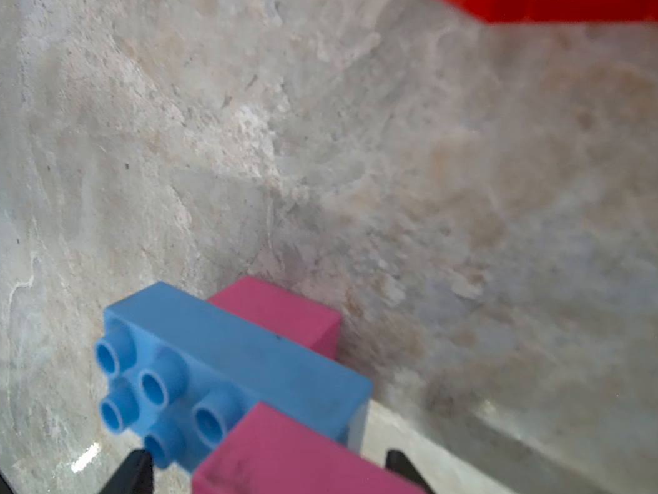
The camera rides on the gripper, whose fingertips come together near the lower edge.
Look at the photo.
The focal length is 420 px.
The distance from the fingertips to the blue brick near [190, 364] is 3 centimetres.
